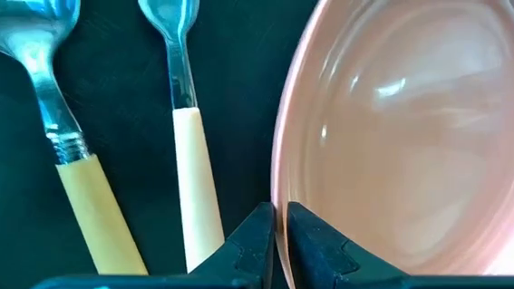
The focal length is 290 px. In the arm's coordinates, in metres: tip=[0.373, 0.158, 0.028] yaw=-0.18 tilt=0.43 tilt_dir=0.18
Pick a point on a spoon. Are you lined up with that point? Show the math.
Spoon: pixel (23, 27)
Spot straight below the gripper: (248, 192)
Gap right in the picture ≈ -0.078 m
Gap up in the picture ≈ 0.065 m
Picture right, in the arm's axes = (cos(yaw), sin(yaw)) = (cos(-0.18), sin(-0.18)) = (0.984, -0.179)
Picture up, in the arm's axes = (-sin(yaw), cos(yaw)) = (0.179, 0.984)
Move = gap right * picture right + gap up * picture up = -0.078 * (0.984, -0.179) + 0.065 * (0.179, 0.984) = (-0.065, 0.078) m
New position = tip + move = (0.373, 0.158) + (-0.065, 0.078) = (0.308, 0.236) m
Length of the move = sqrt((-0.065)^2 + 0.078^2) = 0.102 m
Lined up (within 0.02 m)? 0.102 >= 0.02, so no
